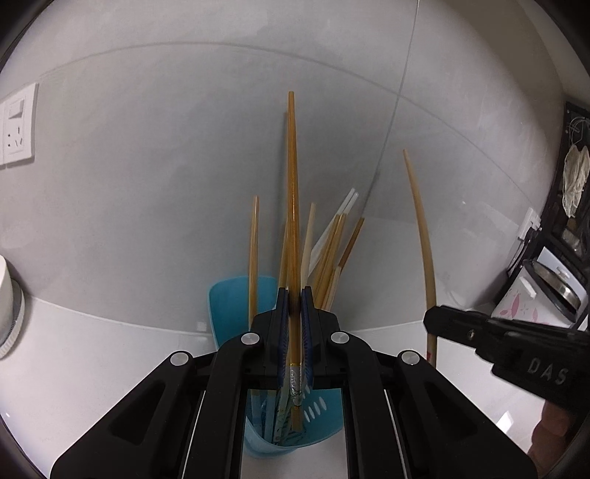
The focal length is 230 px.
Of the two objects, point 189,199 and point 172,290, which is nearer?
point 189,199

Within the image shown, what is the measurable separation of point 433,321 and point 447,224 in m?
0.213

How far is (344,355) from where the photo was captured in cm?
7.0

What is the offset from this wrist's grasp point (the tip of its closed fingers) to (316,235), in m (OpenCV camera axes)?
(0.024, -0.041, 0.096)

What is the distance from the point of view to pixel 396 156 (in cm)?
20.0

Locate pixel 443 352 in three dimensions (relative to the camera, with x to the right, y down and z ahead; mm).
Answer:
(290, 213, 331)

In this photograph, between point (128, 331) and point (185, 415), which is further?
point (128, 331)

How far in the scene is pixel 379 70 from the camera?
0.491ft

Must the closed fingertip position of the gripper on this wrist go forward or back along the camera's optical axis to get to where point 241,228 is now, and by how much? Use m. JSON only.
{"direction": "forward", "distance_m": 0.079}

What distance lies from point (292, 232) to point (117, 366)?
0.280 meters

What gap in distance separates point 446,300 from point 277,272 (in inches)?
14.78

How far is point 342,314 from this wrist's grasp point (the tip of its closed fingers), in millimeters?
209

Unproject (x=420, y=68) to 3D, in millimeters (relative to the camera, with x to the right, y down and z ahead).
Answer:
(127, -173, 149)

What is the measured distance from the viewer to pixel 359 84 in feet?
0.512

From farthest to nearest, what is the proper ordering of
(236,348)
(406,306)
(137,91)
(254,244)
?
(406,306) > (254,244) > (137,91) > (236,348)

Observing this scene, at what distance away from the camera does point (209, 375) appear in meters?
0.065

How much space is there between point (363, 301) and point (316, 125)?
0.243 metres

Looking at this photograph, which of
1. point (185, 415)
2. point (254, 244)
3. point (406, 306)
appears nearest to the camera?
point (185, 415)

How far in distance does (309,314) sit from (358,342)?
0.028 metres

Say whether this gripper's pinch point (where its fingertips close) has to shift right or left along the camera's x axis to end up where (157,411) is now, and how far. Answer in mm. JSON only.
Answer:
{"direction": "left", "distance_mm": 38}

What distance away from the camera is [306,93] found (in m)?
0.155

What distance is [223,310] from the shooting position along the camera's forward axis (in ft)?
0.654

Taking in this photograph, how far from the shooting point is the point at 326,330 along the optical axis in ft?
0.285

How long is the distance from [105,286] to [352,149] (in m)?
0.319

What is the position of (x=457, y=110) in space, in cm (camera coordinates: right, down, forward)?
(18.9, -15.2, 17.8)

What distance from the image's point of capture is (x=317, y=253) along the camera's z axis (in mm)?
206
